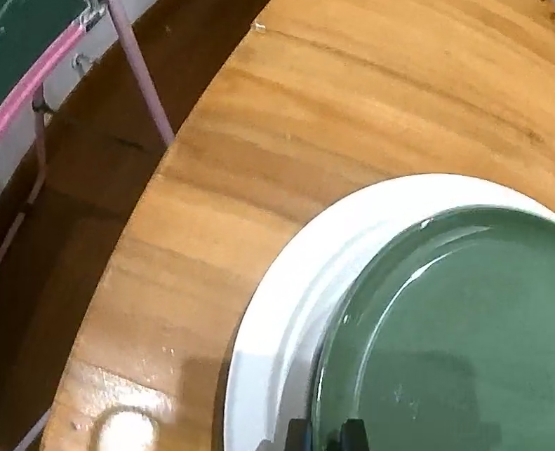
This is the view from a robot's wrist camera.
Query: need distance pixel (204, 284) to pixel (537, 233)
I need it in inches. Format: JSON
Result: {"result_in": 5.5}
Query: camera to pixel (271, 384) distance pls
I need it in inches. Format: JSON
Result: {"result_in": 5.5}
Query: For my depth test, please say which of pixel (204, 284) and pixel (4, 258) is the farther object. Format: JSON
Result: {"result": "pixel (4, 258)"}
Query: What's the camera's distance to pixel (421, 257) (inches)? Format: JSON
Result: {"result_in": 5.8}
Query: What's the camera depth reading for pixel (537, 233) (inches)? Format: JSON
Result: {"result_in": 6.3}
Query: So how far away from us is pixel (264, 354) in this picture (inches)? Format: JSON
Result: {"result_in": 5.7}
Query: camera to pixel (115, 186) distance pls
I need it in inches. Format: JSON
Result: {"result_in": 37.2}
